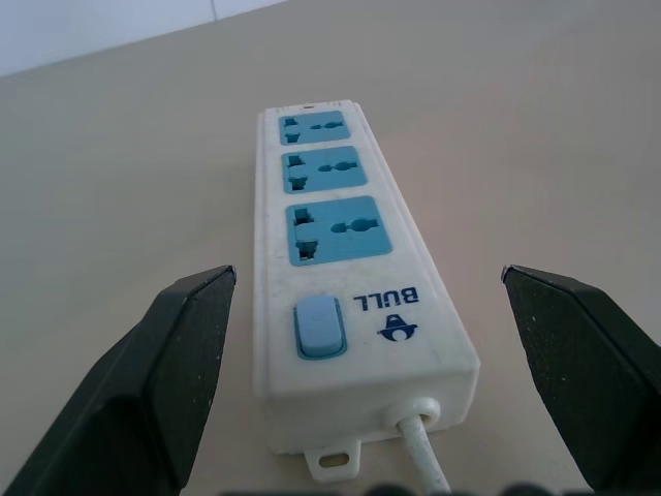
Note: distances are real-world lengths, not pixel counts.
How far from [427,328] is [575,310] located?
0.116ft

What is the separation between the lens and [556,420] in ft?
0.264

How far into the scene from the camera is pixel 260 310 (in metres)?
0.108

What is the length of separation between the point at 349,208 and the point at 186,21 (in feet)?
1.329

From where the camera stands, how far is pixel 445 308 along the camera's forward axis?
105 mm

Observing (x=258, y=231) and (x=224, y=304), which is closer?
(x=224, y=304)

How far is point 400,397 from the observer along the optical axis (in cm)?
9.8

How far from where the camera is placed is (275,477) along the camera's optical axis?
0.112m

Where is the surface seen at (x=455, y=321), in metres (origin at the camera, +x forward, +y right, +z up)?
(0.102, 0.031, -0.018)

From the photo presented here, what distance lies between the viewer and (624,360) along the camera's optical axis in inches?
2.45

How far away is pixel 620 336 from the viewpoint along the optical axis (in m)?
0.066

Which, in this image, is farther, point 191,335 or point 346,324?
point 346,324

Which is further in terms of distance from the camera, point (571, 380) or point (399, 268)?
point (399, 268)

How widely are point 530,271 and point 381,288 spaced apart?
0.121 ft

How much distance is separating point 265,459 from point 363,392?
0.143ft

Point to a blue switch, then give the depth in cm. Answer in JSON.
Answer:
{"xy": [317, 326], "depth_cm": 10.0}

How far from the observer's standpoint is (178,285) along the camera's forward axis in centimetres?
8.5

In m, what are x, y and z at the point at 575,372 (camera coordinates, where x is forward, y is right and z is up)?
(0.074, 0.045, -0.023)
